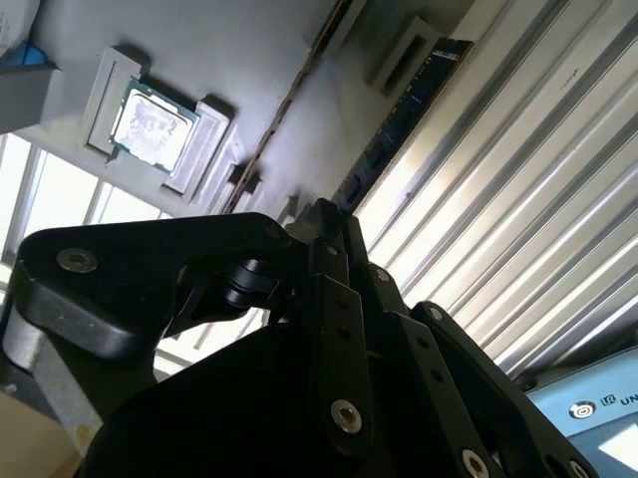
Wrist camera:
Question: How far is pixel (452, 202) from me, looking through this camera?
1: 23.7 centimeters 2: 13.3 centimeters
Answer: 1

Question: Pick the nearer of pixel (516, 38) and pixel (141, 330).
1: pixel (516, 38) 2: pixel (141, 330)
Answer: 2

Question: what is distance of pixel (611, 74) to the camera
1: 20.2 centimeters 2: 42.2 centimeters
Answer: 1

Question: Estimate depth: pixel (167, 81).
1: 94.5 centimeters 2: 43.3 centimeters 3: 9.1 centimeters 4: 19.8 centimeters
Answer: 4

Question: depth of pixel (539, 208)
1: 13.9 centimeters 2: 23.8 centimeters
Answer: 2

Question: camera to pixel (305, 232) distance pls
1: 13.3 centimeters 2: 7.6 centimeters
Answer: 1

Question: How far apart, point to point, are pixel (516, 38) and pixel (167, 81)?
1: 17.7 centimeters 2: 27.8 centimeters
Answer: 1

